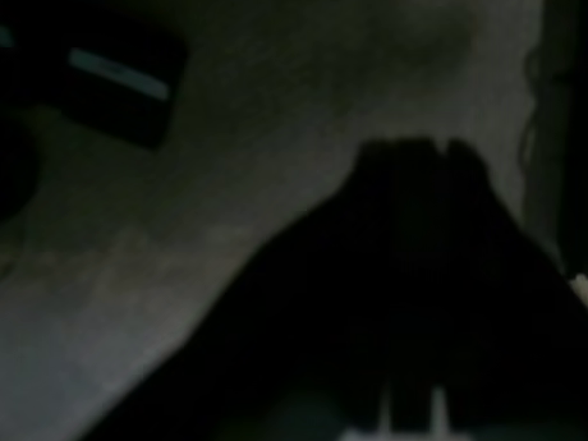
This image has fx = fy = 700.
Input: Is pixel column 540, row 12 more than 0.2 m from where the picture was taken?
[a] No
[b] Yes
Output: [b]
Input: how far away is pixel column 19, row 334 from the camera in this shot
[a] 2.903 m
[b] 5.296 m
[c] 1.591 m
[d] 0.872 m
Output: [d]
Input: how far pixel column 19, row 334 from pixel column 159, row 4
[a] 0.716 m
[b] 0.453 m
[c] 0.286 m
[d] 0.181 m
Output: [b]
Input: Depth of pixel column 170, row 293 minus depth of pixel column 159, row 4?
[a] 0.171 m
[b] 0.019 m
[c] 0.082 m
[d] 0.039 m
Output: [a]
Input: Tell me how far into the scene pixel column 529, row 138 sits, measured from the camera.
[a] 0.616 m
[b] 0.881 m
[c] 0.430 m
[d] 1.261 m
Output: [a]
Input: Tell me the distance from the viewpoint to pixel column 131, row 191.
[a] 1.278 m
[b] 0.735 m
Output: [b]
